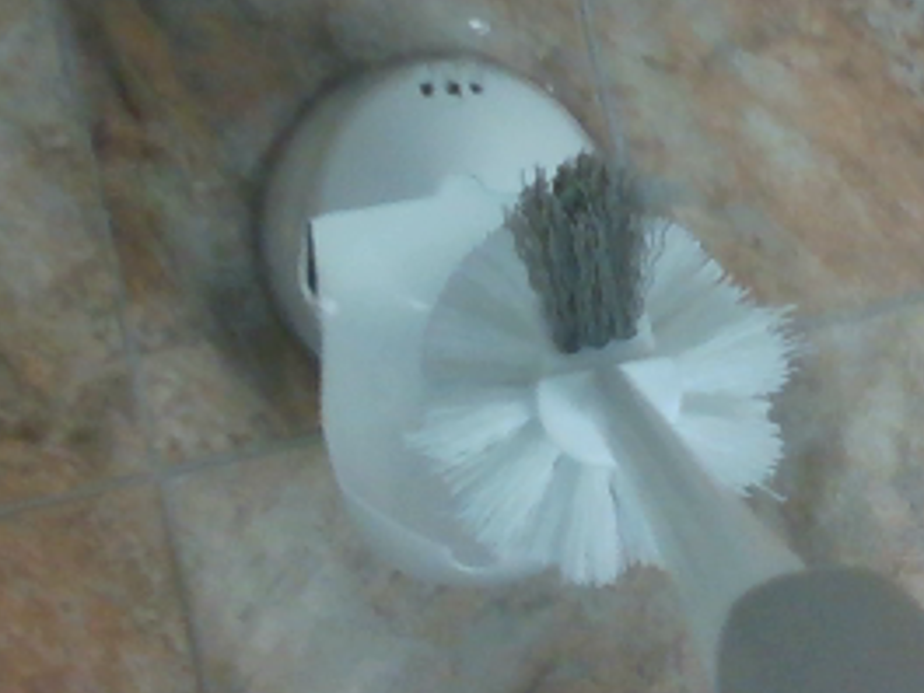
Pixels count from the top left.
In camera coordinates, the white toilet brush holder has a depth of 63 centimeters.
